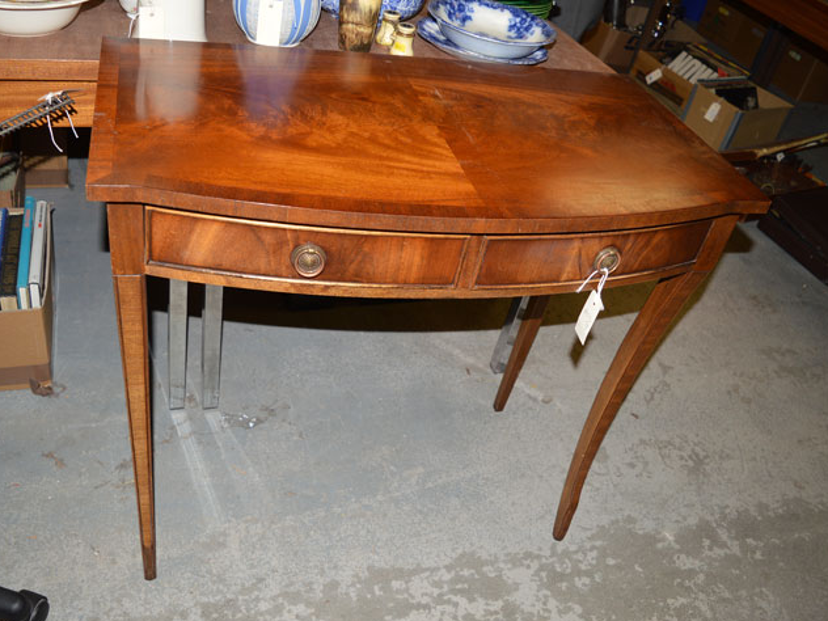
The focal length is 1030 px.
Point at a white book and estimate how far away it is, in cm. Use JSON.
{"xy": [38, 253], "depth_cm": 213.1}
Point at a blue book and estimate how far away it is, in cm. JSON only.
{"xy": [25, 254], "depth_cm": 211.3}
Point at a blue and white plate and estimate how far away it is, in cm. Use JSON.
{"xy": [456, 50], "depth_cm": 192.2}
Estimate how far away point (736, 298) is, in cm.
284.5
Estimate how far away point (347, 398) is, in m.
2.265
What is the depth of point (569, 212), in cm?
147.2
